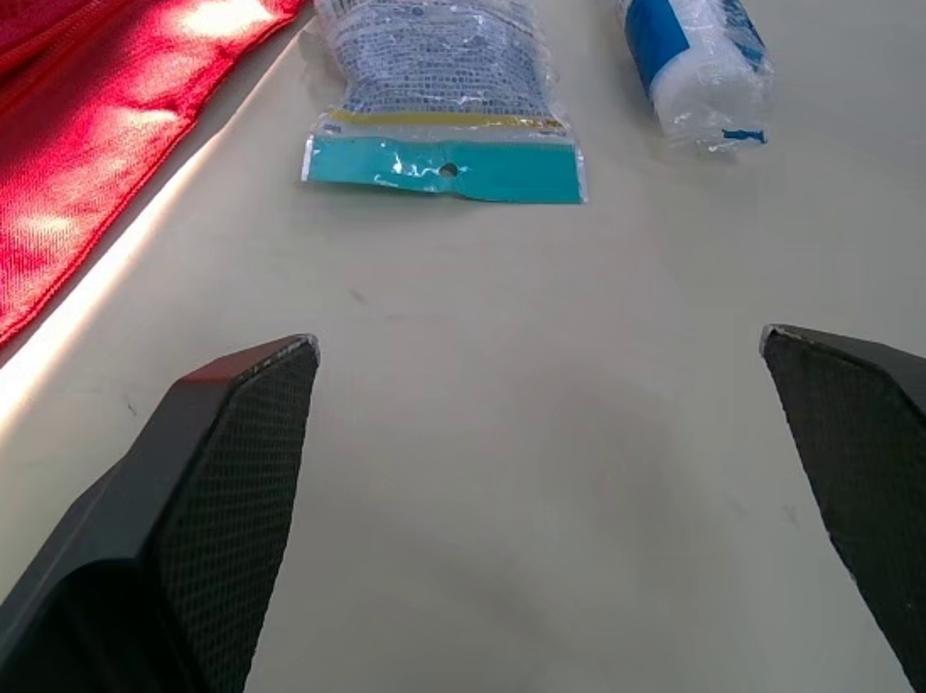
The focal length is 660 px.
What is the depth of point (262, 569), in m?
0.075
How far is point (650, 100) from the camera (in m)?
0.188
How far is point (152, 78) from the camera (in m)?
0.169
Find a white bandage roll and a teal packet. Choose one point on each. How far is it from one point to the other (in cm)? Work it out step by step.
White bandage roll: pixel (694, 42), depth ≈ 17.7 cm
Teal packet: pixel (447, 110), depth ≈ 17.7 cm
Difference across the image ≈ 6.9 cm
Depth difference = 17.7 − 17.7 = 0.0 cm
Straight-line distance = √(difference across the image² + depth difference²) = √(6.9² + 0.0²) = 6.9 cm
